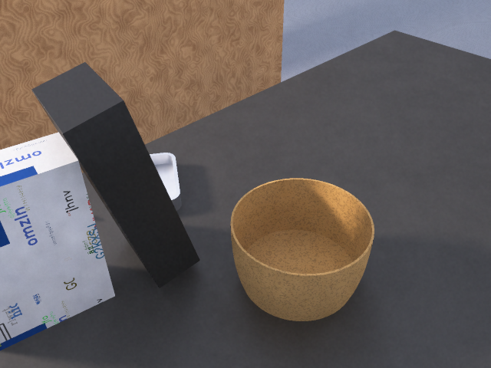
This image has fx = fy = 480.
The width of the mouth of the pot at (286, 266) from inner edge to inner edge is 13 centimetres.
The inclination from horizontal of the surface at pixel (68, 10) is 90 deg.
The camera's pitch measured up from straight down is 52 deg.
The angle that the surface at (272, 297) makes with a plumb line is 6 deg.
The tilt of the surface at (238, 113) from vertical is 90 deg.
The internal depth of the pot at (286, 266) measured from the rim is 6 centimetres.
